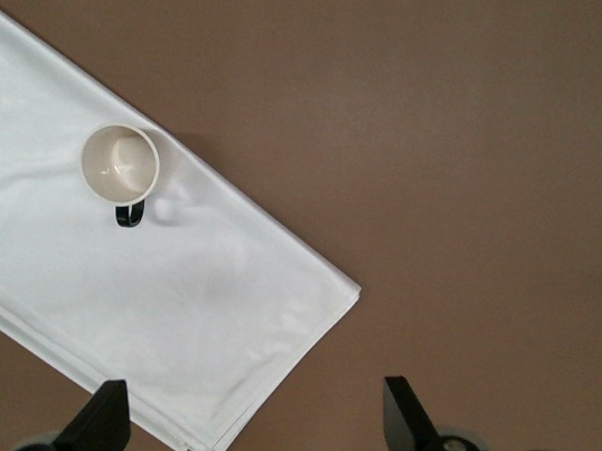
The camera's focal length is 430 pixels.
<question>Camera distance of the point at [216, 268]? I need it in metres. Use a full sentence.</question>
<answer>The scene depth at the point at [216, 268] is 0.528m.</answer>
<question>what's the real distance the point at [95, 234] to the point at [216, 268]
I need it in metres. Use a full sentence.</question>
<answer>The distance from the point at [95, 234] to the point at [216, 268] is 0.153m.</answer>
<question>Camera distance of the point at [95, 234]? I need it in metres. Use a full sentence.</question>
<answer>Measured from the camera, the point at [95, 234] is 0.518m away.</answer>
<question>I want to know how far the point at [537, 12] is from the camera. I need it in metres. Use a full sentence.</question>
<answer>The point at [537, 12] sits 0.459m from the camera.</answer>
